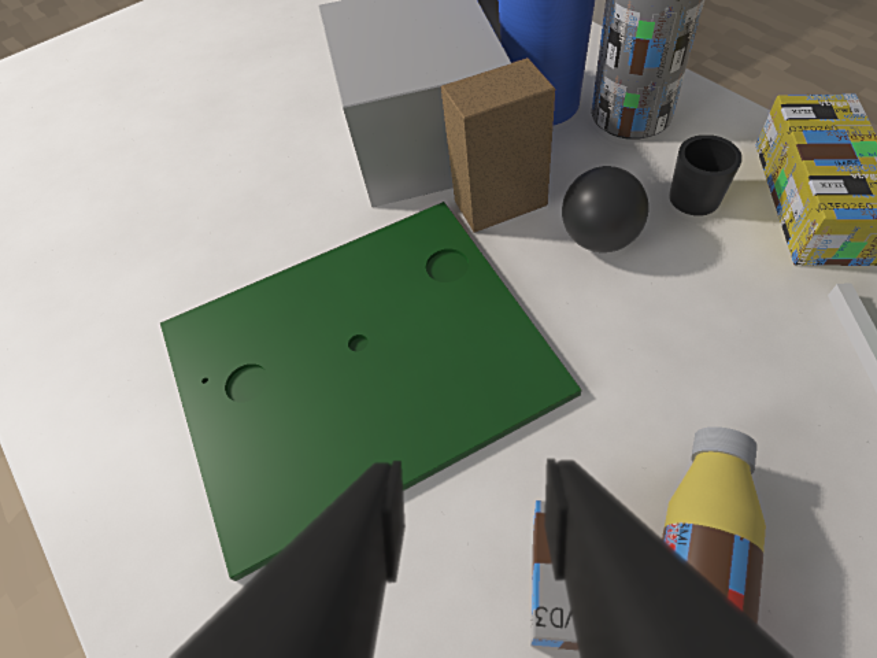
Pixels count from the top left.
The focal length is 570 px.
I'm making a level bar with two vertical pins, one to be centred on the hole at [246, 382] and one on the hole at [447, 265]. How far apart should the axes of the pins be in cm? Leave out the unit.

15

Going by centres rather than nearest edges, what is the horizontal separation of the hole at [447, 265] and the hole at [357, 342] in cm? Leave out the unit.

8

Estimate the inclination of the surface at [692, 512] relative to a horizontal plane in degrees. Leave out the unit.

40

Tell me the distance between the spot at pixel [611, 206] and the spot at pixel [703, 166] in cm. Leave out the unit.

11

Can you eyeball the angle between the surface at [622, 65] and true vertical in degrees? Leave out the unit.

0

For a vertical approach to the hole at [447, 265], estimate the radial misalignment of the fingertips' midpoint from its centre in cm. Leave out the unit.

21

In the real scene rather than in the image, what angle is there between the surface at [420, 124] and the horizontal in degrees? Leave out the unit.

90

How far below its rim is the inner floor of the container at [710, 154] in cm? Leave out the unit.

3

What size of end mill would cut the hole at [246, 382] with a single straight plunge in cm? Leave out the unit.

3

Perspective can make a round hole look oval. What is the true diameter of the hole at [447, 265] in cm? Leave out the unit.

3

